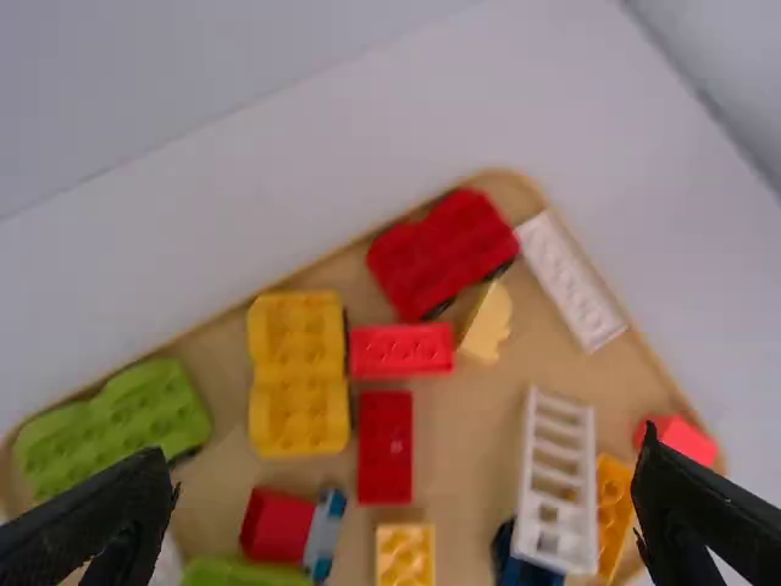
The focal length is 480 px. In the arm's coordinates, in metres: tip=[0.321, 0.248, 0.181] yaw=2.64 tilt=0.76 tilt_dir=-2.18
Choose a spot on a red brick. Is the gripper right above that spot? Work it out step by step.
Red brick: at (387, 448)
Where the gripper would land: (371, 454)
Error right in the image ≈ 0.008 m
Error up in the image ≈ 0.003 m
Image right, in the arm's axes = (cos(yaw), sin(yaw)) = (cos(2.64), sin(2.64)) = (-0.877, 0.481)
Image up, in the arm's axes = (-sin(yaw), cos(yaw)) = (-0.481, -0.877)
Move = error right · image right + error up · image up = 0.008 · (-0.877, 0.481) + 0.003 · (-0.481, -0.877) = (-0.008, 0.001) m
Goal = tip + move = (0.321, 0.248) + (-0.008, 0.001) = (0.313, 0.249) m
Length of the move = √((-0.008)² + 0.001²) = 0.008 m
Lined up (within 0.02 m)? 0.008 < 0.02, so yes
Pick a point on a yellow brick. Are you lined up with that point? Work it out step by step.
Yellow brick: at (403, 556)
Where the gripper would land: (371, 454)
Error right in the image ≈ 0.017 m
Error up in the image ≈ -0.054 m
Image right, in the arm's axes = (cos(yaw), sin(yaw)) = (cos(2.64), sin(2.64)) = (-0.877, 0.481)
Image up, in the arm's axes = (-sin(yaw), cos(yaw)) = (-0.481, -0.877)
Move = error right · image right + error up · image up = 0.017 · (-0.877, 0.481) + (-0.054) · (-0.481, -0.877) = (0.011, 0.056) m
Goal = tip + move = (0.321, 0.248) + (0.011, 0.056) = (0.332, 0.304) m
Length of the move = √(0.011² + 0.056²) = 0.057 m
Lined up (within 0.02 m)? 0.057 ≥ 0.02, so no
